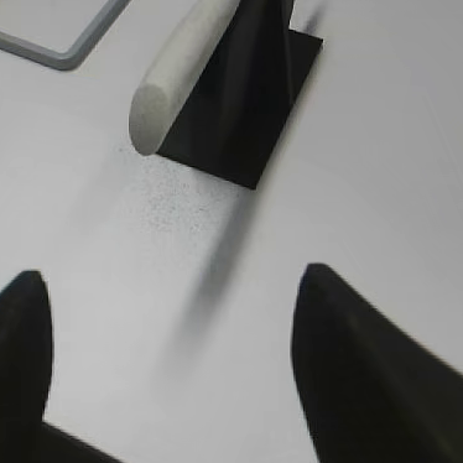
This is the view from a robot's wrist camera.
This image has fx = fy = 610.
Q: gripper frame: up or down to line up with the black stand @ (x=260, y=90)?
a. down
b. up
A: a.
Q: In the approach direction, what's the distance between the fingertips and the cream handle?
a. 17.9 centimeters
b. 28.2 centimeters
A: a.
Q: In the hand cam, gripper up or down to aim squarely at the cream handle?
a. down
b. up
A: b.
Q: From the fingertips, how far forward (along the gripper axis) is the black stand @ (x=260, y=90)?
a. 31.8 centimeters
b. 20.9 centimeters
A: a.
